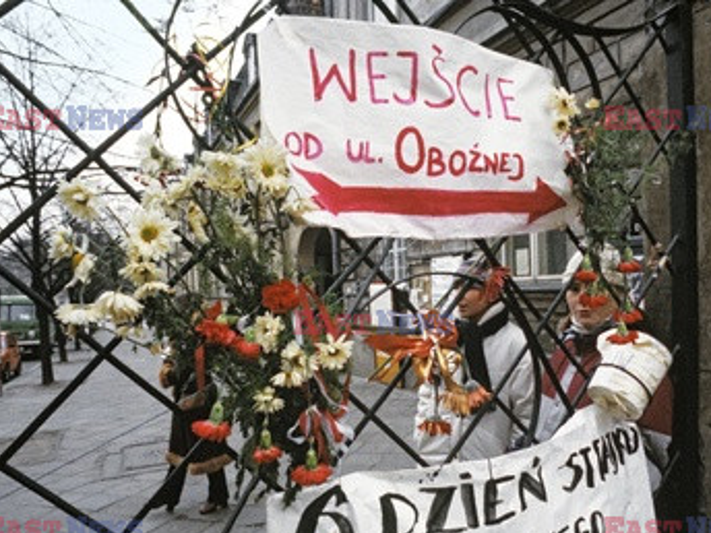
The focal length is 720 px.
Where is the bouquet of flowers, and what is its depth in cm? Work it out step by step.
Location: (246, 306)
Opposite edges: (143, 145), (333, 463)
Span in the image = √((333 - 143)² + (463 - 145)²) = 370 px
Actual span ≈ 58.0 cm
Distance from the camera = focal length · actual span / span in the image = 720 · 58.0 / 370 = 112.9 cm
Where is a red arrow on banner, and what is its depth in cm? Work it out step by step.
Location: (430, 199)
Opposite edges: (317, 195), (565, 203)
Span in the image = √((565 - 317)² + (203 - 195)²) = 248 px
Actual span ≈ 47.4 cm
Distance from the camera = focal length · actual span / span in the image = 720 · 47.4 / 248 = 137.6 cm
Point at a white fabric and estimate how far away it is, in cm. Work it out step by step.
Location: (412, 129)
Opposite edges: (263, 75), (569, 186)
Span in the image = √((569 - 263)² + (186 - 75)²) = 326 px
Actual span ≈ 61.7 cm
Distance from the camera = focal length · actual span / span in the image = 720 · 61.7 / 326 = 136.3 cm
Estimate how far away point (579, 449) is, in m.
1.493
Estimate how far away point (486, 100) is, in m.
1.462
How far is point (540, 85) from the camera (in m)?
1.532
